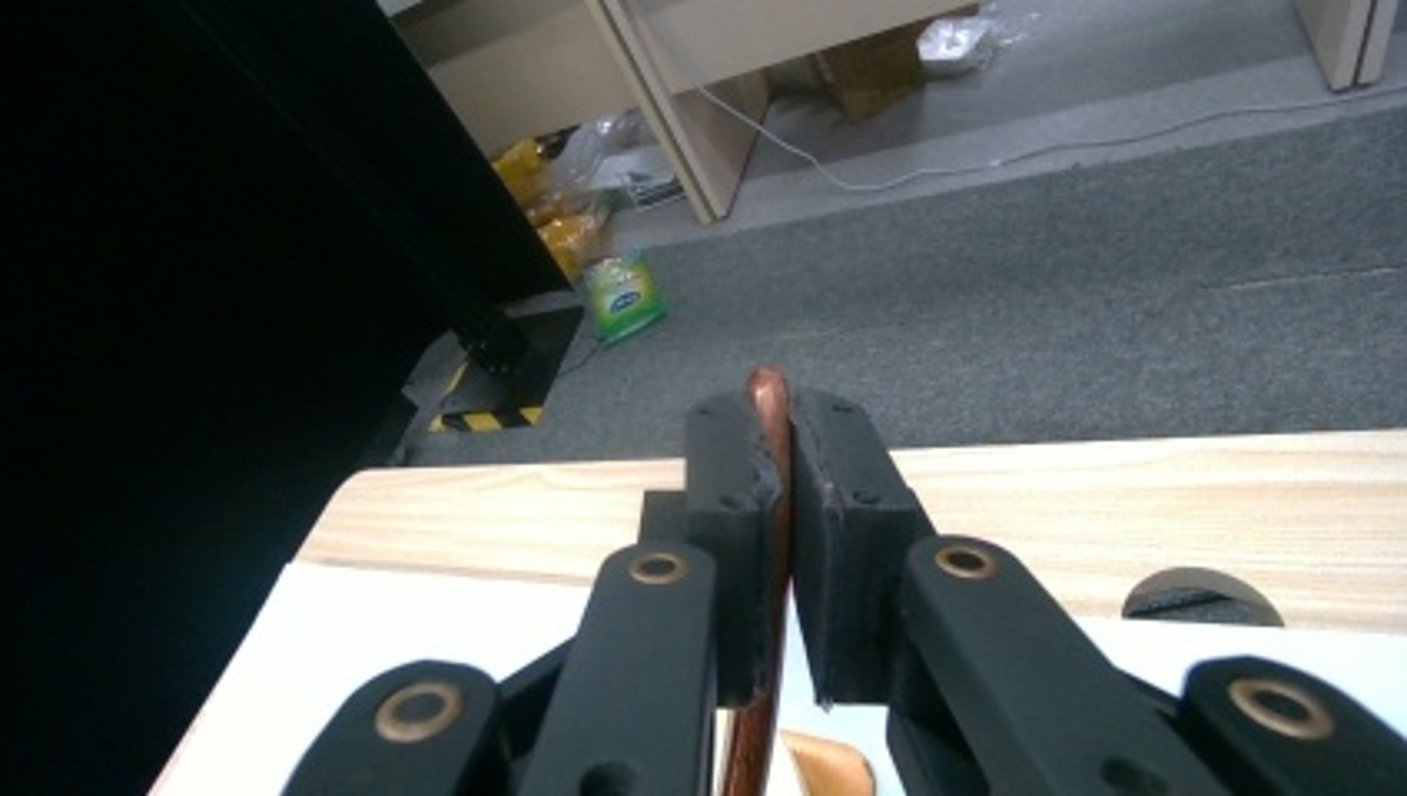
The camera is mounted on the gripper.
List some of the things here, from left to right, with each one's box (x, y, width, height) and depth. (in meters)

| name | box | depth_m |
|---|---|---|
| light wooden object | [299, 431, 1108, 202] | 0.267 |
| light wooden object | [395, 0, 242, 156] | 1.592 |
| yellow plastic bag | [491, 139, 57, 67] | 2.292 |
| yellow plastic bag | [538, 216, 63, 66] | 1.898 |
| clear plastic bag | [551, 109, 133, 100] | 2.038 |
| green plastic package | [584, 252, 83, 93] | 1.607 |
| light wooden object | [587, 0, 183, 226] | 1.662 |
| brown cardboard box | [810, 20, 119, 99] | 1.737 |

